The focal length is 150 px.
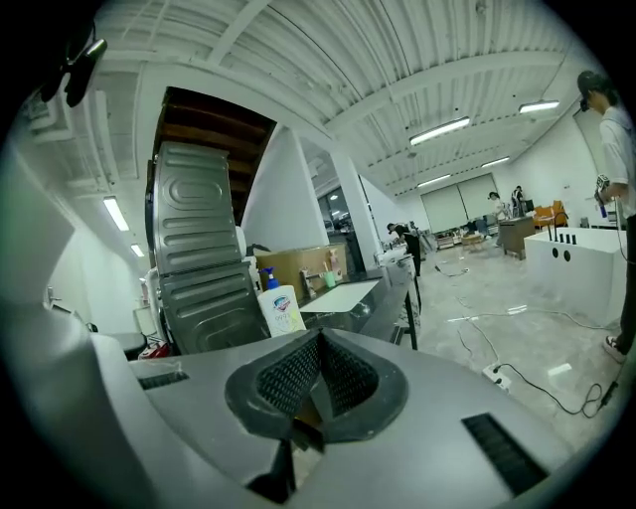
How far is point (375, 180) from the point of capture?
12.954 ft

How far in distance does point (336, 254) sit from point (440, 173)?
5254 mm

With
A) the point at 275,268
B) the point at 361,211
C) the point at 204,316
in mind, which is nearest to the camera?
the point at 204,316

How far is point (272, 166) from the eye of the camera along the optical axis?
1.758 meters

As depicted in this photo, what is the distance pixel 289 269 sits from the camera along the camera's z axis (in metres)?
0.942

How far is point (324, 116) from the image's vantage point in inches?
65.82

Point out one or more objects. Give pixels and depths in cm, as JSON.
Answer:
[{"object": "bottle", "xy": [282, 310], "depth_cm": 34.0}]

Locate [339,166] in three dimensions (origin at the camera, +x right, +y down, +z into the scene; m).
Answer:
(0.300, -1.417, 2.181)

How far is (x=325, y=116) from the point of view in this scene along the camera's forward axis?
1.675m

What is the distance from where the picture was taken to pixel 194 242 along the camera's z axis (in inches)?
26.31

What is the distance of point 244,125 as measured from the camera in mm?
1276

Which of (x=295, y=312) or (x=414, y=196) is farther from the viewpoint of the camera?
(x=414, y=196)

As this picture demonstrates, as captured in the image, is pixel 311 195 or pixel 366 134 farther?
pixel 366 134

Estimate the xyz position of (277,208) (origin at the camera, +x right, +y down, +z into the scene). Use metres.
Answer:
(-0.534, -0.585, 1.785)

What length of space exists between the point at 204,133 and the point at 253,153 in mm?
649

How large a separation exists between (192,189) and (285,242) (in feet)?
3.846

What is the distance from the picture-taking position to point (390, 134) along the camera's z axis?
2.282 meters

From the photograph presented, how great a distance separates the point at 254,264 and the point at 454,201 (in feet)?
20.528
